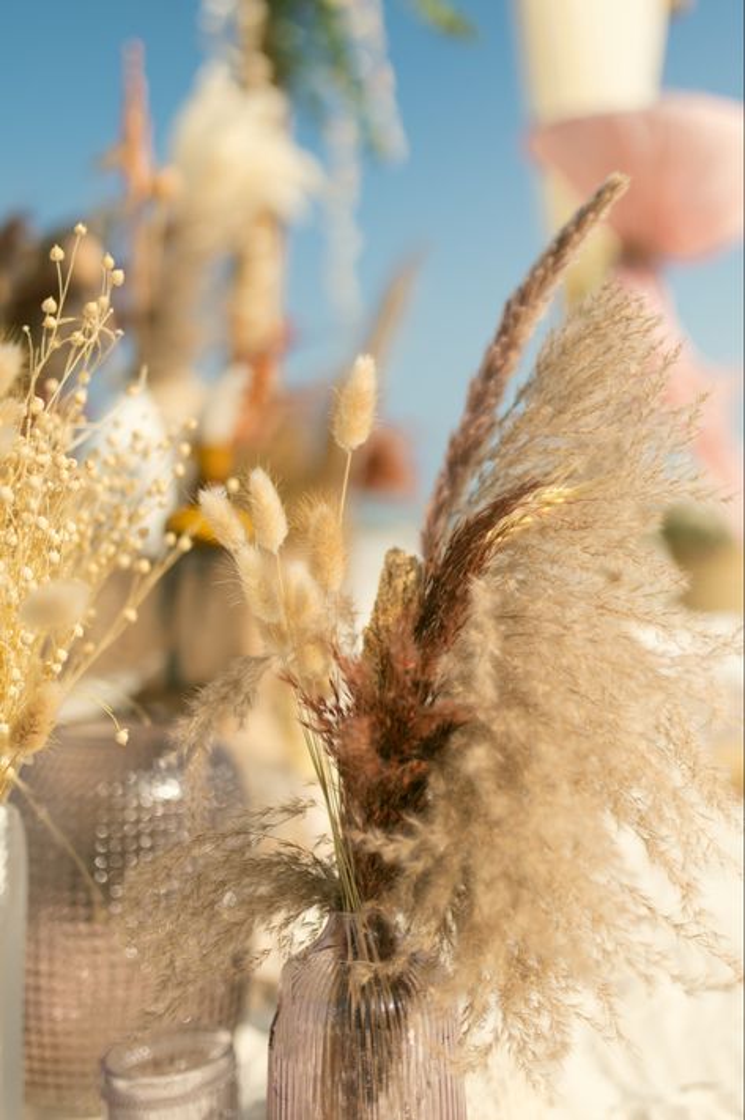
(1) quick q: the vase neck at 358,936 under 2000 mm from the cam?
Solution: Yep
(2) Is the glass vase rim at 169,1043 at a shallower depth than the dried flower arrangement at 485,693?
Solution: Nope
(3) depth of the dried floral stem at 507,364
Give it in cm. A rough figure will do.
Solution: 68 cm
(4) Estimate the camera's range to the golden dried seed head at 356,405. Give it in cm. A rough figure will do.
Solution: 65 cm
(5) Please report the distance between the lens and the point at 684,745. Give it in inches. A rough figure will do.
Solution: 25 in
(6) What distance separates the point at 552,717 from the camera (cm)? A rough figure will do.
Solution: 61 cm
